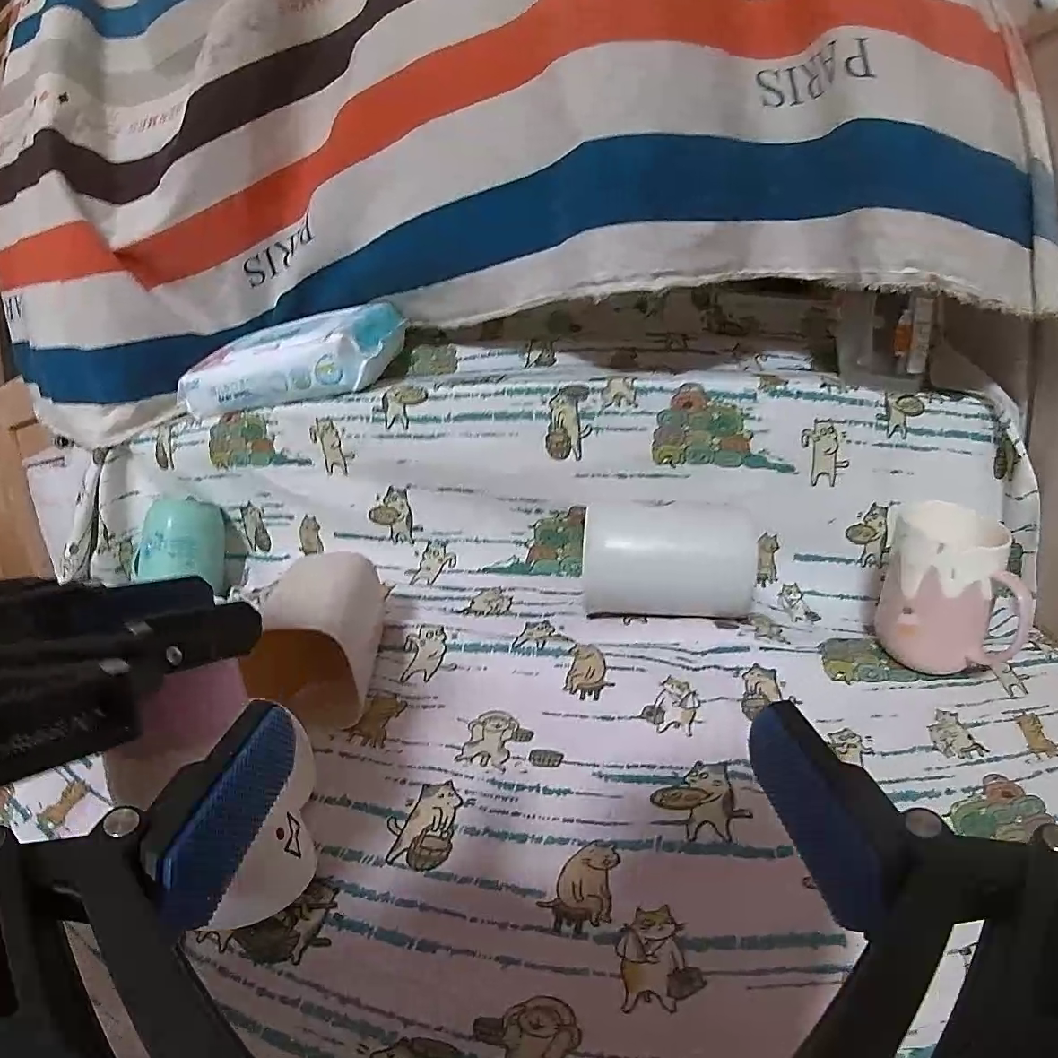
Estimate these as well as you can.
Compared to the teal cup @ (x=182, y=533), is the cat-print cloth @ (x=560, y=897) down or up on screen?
down
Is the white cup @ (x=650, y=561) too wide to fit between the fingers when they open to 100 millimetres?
no
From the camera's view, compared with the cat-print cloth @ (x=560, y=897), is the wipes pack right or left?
left
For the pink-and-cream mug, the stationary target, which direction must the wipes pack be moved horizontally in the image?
right
